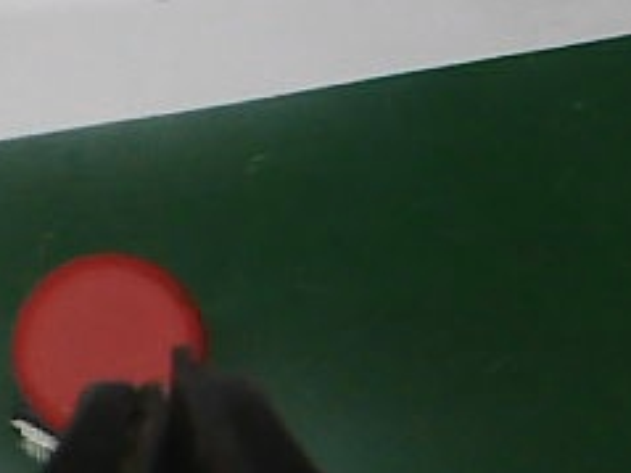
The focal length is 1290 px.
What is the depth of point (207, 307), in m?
0.331
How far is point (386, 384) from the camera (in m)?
0.326
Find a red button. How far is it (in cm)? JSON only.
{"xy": [109, 318], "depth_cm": 31.3}
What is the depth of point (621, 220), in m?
0.345
